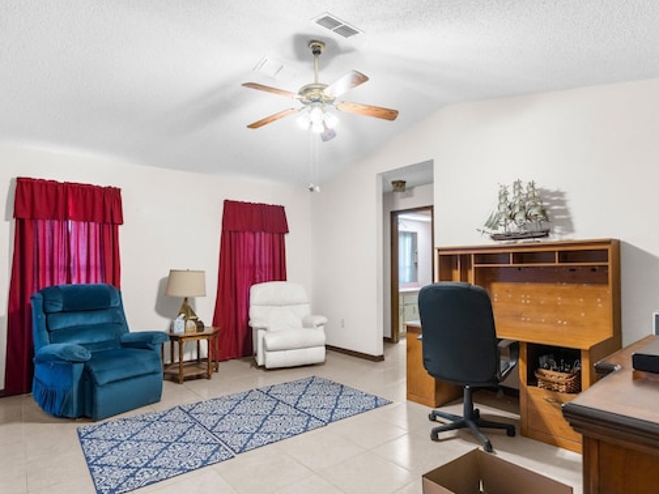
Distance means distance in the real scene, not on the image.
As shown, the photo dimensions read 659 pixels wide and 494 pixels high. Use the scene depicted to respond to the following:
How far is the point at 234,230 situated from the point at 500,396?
12.2 ft

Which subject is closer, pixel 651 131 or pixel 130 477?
pixel 130 477

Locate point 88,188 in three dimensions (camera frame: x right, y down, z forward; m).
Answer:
(-2.54, -0.61, 4.43)

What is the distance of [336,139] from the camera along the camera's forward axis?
4.67 meters

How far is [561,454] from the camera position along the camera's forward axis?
2.61m

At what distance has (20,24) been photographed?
2490 mm

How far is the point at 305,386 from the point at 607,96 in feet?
12.1

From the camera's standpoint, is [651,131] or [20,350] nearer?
[651,131]

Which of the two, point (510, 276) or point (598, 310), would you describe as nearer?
point (598, 310)

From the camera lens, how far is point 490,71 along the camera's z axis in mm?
3185

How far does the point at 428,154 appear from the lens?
4.44 metres

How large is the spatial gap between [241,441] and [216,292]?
273 centimetres

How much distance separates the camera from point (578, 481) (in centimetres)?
228

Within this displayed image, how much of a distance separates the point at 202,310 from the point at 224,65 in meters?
3.18

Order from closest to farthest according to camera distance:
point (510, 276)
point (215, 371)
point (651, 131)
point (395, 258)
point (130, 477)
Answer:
point (130, 477)
point (651, 131)
point (510, 276)
point (215, 371)
point (395, 258)

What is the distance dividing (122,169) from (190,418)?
2923 mm

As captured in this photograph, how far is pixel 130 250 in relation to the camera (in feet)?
15.6

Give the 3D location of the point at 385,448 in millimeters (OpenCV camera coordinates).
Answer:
(378, 1370, 2749)

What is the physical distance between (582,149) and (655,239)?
883 millimetres

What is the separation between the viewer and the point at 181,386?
4.26 meters

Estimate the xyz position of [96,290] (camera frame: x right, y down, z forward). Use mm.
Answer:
(-2267, 429, 4073)

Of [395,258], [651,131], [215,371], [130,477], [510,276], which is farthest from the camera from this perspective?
[395,258]

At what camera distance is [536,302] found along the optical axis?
3483 mm
